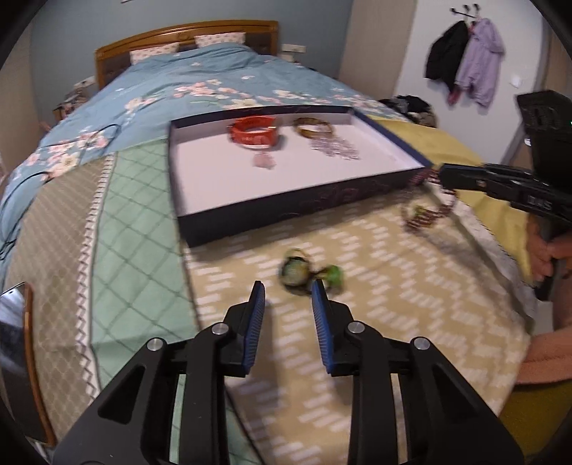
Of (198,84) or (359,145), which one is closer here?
(359,145)

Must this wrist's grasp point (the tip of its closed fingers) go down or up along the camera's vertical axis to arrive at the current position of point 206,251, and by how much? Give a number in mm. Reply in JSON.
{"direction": "up", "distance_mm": 20}

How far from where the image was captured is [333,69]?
2.136 meters

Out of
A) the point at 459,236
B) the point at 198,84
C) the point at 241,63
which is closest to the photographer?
the point at 459,236

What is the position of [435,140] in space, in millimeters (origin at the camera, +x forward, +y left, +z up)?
(408, -353, 217)

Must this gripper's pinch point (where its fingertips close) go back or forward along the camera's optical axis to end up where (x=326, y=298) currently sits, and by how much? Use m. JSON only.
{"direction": "back", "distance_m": 0.030}

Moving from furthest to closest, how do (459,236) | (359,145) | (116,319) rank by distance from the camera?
(359,145) > (459,236) > (116,319)

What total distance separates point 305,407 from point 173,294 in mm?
107

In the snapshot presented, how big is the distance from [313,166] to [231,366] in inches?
8.52

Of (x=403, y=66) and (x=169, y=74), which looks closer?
(x=169, y=74)

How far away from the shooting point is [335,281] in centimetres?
14.2

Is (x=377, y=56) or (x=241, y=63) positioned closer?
(x=241, y=63)

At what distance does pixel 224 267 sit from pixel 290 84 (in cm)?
104.1

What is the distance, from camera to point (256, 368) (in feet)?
0.344

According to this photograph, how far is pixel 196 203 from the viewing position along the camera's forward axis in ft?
0.595

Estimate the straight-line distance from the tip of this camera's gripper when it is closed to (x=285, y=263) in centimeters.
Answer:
2.1

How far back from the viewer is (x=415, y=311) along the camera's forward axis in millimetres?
138

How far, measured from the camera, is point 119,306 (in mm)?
111

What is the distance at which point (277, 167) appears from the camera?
228 millimetres

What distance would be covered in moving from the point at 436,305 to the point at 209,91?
77.9cm

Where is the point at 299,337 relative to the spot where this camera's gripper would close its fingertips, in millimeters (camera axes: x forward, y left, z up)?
(-10, -7, -29)

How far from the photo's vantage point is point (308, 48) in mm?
1830

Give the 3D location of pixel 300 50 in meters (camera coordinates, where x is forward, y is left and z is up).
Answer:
(1.827, -0.132, 1.982)

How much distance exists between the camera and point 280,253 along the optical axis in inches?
6.30

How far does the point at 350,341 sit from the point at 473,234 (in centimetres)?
25.2

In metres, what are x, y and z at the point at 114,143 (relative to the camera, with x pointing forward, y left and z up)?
(0.362, 0.406, 0.203)

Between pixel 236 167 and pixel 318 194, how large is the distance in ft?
0.325
